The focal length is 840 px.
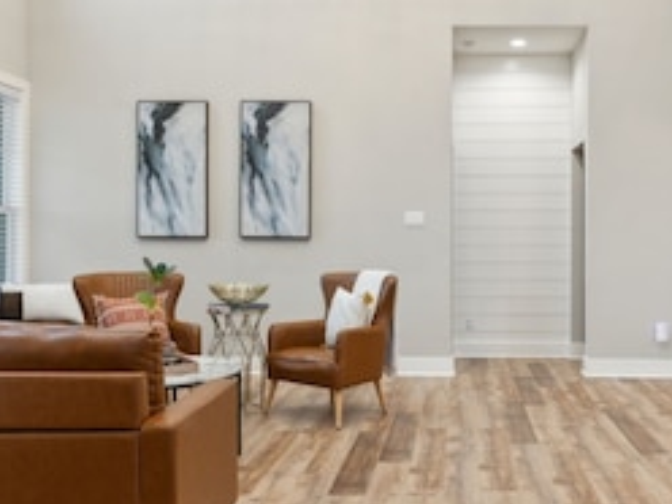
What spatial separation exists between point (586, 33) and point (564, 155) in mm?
1419

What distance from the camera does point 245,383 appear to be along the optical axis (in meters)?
5.78

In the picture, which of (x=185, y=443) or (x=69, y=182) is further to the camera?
(x=69, y=182)

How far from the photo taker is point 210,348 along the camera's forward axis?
23.9 ft

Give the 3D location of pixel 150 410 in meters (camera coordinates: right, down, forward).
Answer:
(-0.54, 0.47, 2.58)

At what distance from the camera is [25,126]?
24.0 ft

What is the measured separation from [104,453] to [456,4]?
5448mm

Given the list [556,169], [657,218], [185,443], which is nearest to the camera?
[185,443]

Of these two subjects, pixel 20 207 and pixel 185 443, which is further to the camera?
pixel 20 207

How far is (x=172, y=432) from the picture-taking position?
248 centimetres

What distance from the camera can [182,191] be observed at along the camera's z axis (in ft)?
23.6

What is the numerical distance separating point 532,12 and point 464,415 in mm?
3523

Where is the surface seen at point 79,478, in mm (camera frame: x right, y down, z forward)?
(-720, 647, 2487)

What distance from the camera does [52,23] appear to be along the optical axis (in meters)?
7.37

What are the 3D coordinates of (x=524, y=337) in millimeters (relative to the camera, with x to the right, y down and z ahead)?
(1854, 831, 8001)

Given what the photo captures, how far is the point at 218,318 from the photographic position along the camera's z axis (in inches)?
246

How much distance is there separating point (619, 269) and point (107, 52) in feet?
15.4

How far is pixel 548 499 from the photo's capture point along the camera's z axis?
3.61 metres

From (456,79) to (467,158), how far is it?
78cm

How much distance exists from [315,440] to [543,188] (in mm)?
4204

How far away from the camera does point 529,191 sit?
26.3ft

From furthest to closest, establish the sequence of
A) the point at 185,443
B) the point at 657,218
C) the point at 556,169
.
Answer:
the point at 556,169
the point at 657,218
the point at 185,443

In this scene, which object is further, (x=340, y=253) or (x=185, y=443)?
(x=340, y=253)
